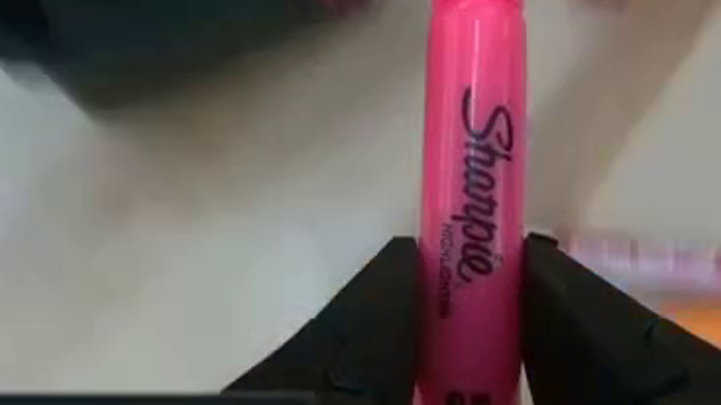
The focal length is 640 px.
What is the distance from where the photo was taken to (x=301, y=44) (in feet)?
0.618

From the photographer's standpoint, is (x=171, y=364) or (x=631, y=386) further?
(x=171, y=364)

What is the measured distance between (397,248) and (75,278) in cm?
11.3

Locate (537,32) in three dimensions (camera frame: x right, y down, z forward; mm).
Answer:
(53, -51, 184)

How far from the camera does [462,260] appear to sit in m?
0.093

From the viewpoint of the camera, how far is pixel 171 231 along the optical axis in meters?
0.179

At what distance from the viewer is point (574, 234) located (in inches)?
6.69

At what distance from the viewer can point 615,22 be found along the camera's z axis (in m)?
0.183

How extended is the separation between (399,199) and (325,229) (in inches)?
0.86

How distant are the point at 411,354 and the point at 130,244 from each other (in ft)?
0.397

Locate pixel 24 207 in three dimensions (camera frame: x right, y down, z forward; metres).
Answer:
(-0.092, 0.001, 0.183)

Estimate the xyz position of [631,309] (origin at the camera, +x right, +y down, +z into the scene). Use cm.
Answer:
(3.3, 1.3, 7.6)

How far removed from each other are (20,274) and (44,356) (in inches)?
0.92

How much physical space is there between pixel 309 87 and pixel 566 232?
0.084 meters

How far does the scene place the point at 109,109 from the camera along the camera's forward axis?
188 mm

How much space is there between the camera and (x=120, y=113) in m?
0.187

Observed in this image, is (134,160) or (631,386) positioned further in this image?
(134,160)

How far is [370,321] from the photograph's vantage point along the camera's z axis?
75 mm

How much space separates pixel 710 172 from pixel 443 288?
0.119 m

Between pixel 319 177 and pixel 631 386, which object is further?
pixel 319 177

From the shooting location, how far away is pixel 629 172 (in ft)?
0.569
